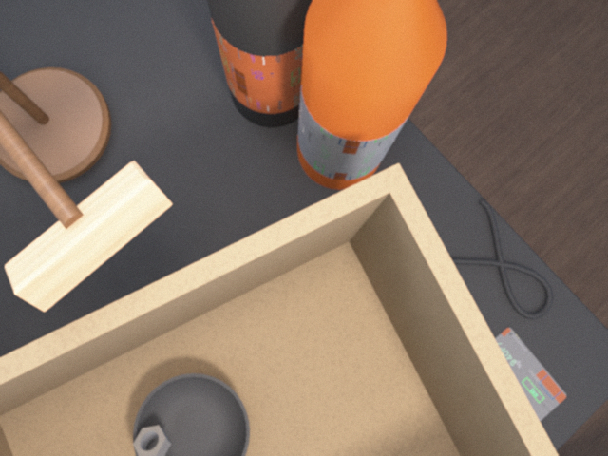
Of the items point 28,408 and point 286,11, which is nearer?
point 286,11

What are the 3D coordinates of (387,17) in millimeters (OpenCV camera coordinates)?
(43, -110, 279)

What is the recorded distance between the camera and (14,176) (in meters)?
0.543

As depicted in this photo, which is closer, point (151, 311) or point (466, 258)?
point (151, 311)

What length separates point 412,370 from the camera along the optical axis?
521mm

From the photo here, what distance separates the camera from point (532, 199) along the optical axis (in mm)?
1289

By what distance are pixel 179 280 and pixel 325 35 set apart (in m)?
0.166

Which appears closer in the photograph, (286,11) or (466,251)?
(286,11)

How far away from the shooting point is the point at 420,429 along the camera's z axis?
0.512 m

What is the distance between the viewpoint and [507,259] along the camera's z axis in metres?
0.545

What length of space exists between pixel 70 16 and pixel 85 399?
1.301 ft

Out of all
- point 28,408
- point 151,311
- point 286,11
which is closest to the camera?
point 151,311

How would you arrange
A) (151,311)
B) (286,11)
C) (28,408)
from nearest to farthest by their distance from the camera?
(151,311)
(286,11)
(28,408)

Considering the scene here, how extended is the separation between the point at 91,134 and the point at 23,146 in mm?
245

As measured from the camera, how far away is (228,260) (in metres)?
0.316

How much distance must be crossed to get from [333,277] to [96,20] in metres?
0.373

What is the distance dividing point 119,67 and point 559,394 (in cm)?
55.7

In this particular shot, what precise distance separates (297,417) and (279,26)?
350mm

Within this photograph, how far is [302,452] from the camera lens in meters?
0.505

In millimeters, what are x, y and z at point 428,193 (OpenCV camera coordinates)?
(129, -36, 554)

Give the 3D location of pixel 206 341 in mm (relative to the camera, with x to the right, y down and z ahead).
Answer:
(-94, 110, 519)

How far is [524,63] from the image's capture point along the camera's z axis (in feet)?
4.417

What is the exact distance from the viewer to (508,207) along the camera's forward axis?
128.4 cm
